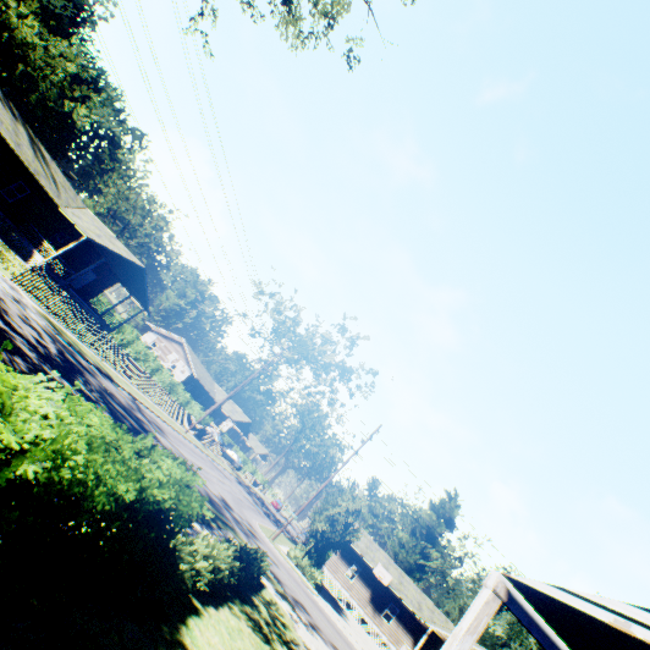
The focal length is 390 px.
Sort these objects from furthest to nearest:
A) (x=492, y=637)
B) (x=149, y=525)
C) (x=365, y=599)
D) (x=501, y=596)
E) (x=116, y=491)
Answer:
(x=492, y=637)
(x=365, y=599)
(x=501, y=596)
(x=149, y=525)
(x=116, y=491)

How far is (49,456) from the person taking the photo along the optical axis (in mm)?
3124

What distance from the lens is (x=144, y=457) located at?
17.5 feet

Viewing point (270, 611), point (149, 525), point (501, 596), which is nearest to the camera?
point (149, 525)

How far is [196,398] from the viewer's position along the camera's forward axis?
201 feet

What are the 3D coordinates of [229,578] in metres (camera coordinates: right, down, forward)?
(-2.43, 6.53, 10.01)

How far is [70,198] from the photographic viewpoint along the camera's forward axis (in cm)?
3639

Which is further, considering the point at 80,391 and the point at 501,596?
the point at 80,391

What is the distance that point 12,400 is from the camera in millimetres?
3017

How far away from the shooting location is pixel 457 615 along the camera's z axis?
7491 cm

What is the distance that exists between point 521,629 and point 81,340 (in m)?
66.9

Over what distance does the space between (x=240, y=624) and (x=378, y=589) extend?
1387 inches

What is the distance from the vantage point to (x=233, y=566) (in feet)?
34.4

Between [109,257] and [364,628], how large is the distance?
1707 inches

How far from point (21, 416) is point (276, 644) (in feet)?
36.9

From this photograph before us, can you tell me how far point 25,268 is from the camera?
91.5 feet

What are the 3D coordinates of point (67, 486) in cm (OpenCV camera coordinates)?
(-216, 138, 341)

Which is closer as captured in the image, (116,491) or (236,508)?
(116,491)

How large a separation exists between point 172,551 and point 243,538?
49.2 feet

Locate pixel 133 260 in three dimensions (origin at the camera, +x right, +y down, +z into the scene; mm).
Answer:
(-16520, -5513, 35398)

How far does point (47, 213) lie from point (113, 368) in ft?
54.9

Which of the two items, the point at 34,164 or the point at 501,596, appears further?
the point at 34,164

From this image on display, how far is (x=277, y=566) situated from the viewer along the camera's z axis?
851 inches
